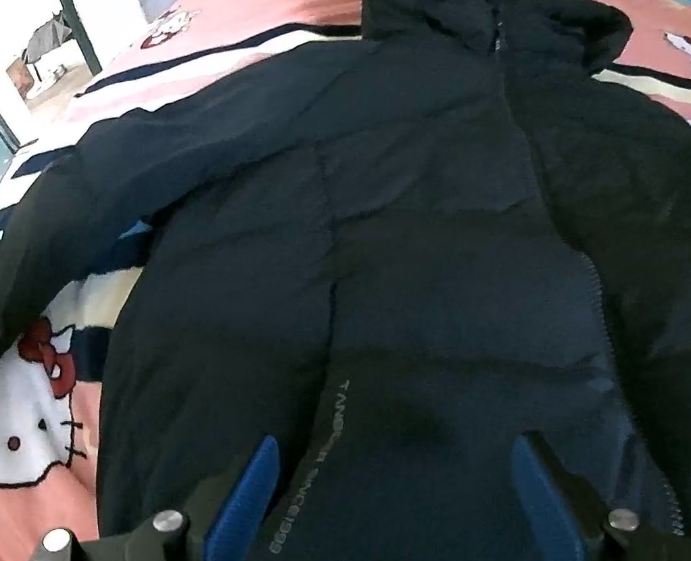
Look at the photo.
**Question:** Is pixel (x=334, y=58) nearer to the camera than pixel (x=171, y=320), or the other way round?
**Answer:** It's pixel (x=171, y=320).

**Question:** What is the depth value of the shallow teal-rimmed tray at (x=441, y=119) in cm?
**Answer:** I don't see a shallow teal-rimmed tray.

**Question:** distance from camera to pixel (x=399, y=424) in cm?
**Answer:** It's roughly 14.4 centimetres from the lens.

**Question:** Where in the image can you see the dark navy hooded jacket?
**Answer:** (x=435, y=251)

